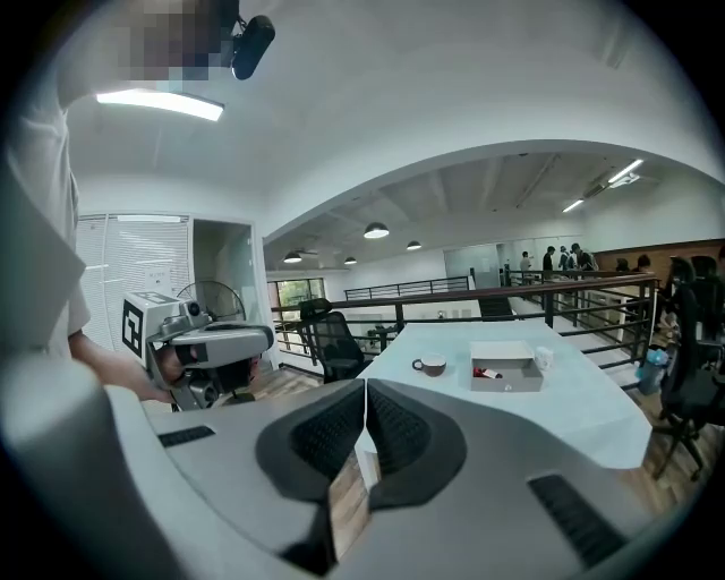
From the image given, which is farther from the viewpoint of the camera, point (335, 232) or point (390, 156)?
point (335, 232)

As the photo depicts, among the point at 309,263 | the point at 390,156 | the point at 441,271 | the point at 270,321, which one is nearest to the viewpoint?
the point at 390,156

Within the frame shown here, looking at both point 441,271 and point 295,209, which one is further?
point 441,271

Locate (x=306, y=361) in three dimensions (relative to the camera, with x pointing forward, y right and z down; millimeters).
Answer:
(2567, -956, 1138)

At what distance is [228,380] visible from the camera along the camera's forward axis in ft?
0.54

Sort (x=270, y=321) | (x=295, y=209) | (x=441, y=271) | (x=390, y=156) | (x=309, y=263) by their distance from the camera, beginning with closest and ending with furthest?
(x=390, y=156), (x=295, y=209), (x=270, y=321), (x=309, y=263), (x=441, y=271)

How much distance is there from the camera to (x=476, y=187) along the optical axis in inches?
161.30

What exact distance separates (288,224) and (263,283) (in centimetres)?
99.2

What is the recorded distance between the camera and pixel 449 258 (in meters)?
6.80

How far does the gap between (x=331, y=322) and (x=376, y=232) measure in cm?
242.8

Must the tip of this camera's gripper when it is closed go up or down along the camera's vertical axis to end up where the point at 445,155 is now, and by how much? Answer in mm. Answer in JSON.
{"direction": "up", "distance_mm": 1260}

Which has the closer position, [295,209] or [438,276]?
[295,209]

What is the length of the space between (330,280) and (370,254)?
2.50 m

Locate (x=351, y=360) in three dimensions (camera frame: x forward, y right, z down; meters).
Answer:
(1.009, -0.085, 0.427)

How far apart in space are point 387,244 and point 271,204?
17.729 feet

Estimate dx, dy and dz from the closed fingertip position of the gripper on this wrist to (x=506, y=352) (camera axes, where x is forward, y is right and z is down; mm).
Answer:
(441, 574, 193)

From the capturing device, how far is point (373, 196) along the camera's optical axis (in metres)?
4.24

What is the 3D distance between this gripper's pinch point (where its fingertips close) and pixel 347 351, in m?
1.49

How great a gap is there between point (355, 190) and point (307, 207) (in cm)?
69.6

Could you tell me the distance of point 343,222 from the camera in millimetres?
5472

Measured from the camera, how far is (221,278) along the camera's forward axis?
2.52m

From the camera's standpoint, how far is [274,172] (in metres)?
2.40

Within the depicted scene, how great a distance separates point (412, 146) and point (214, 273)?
11.276ft

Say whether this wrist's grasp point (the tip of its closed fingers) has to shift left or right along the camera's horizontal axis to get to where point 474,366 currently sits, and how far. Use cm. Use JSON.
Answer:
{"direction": "right", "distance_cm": 44.9}

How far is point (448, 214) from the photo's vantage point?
6099 mm

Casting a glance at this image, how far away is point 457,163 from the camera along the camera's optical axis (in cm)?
128.4

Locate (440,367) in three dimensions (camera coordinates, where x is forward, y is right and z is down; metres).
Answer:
(0.609, 0.294, 0.299)
